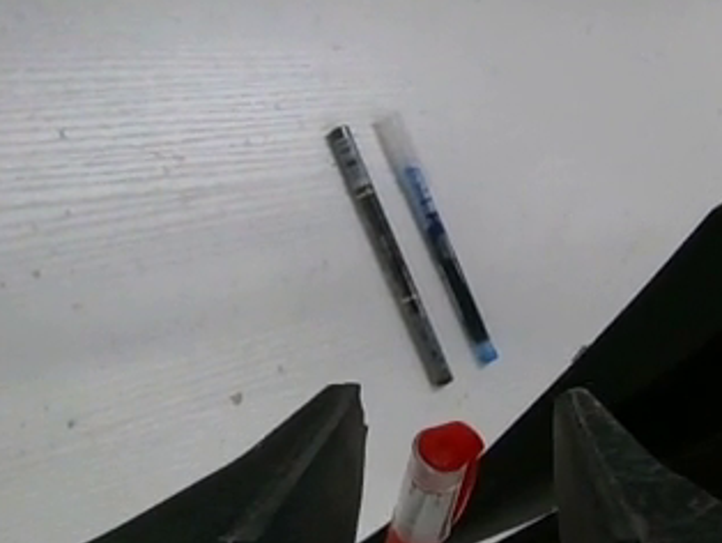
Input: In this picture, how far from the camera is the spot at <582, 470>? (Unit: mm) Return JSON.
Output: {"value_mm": 104}
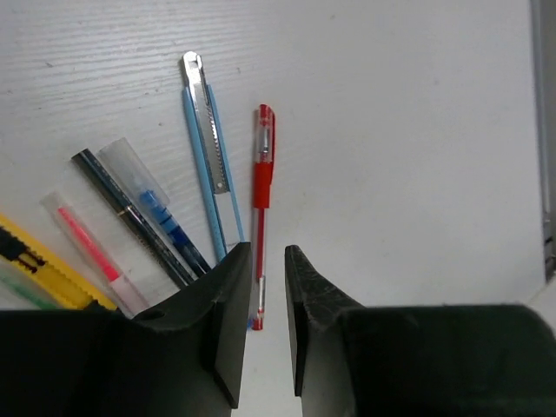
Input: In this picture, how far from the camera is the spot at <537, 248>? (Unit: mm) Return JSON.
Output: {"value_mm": 444}
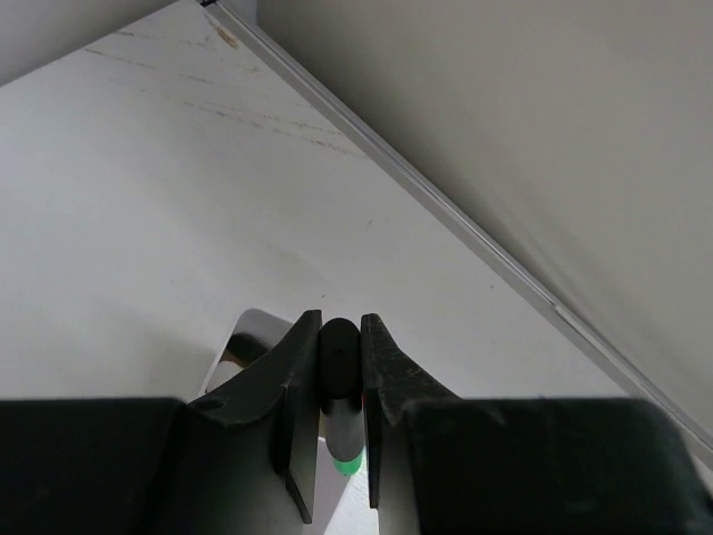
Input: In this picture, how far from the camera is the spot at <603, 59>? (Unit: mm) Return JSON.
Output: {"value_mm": 324}
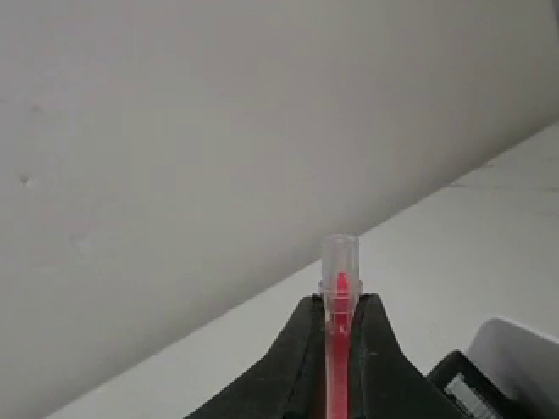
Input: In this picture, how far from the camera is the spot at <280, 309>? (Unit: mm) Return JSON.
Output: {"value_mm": 545}
